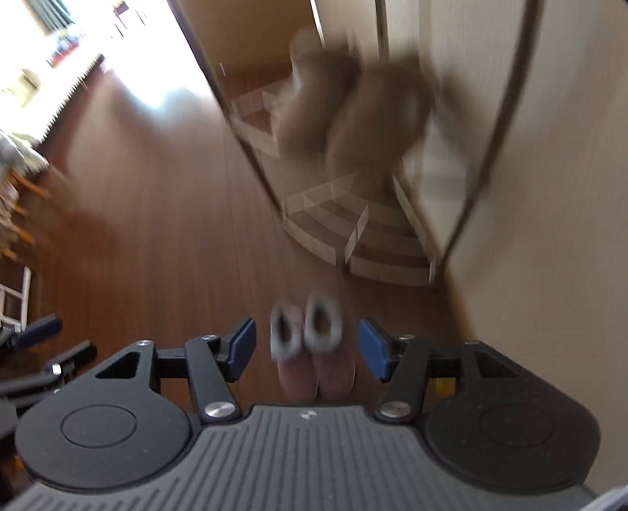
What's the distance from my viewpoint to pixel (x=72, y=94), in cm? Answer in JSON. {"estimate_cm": 210.9}
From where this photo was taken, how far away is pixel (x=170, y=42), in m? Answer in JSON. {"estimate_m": 2.008}
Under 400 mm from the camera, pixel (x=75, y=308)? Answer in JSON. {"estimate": false}
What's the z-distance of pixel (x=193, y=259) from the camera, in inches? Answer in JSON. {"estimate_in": 39.8}
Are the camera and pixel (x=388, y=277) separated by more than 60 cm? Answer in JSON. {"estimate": true}
